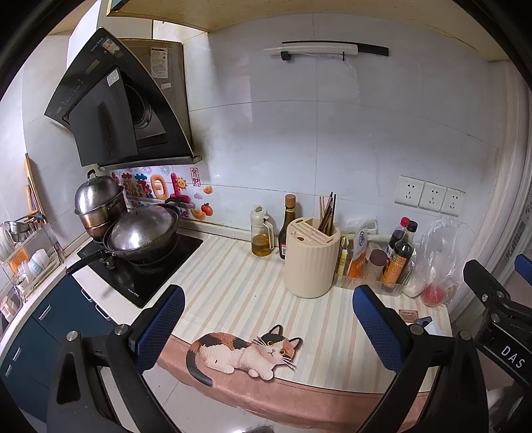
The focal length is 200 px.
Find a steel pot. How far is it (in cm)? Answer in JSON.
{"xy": [98, 203], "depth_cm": 69.5}
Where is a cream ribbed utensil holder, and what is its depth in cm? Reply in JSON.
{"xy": [312, 257], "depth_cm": 48.8}
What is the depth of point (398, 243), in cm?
49.2
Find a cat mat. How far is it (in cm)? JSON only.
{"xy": [246, 353], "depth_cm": 43.3}
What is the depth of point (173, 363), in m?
0.395
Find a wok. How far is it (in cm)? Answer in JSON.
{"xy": [143, 233], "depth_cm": 61.4}
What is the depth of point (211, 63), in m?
0.488
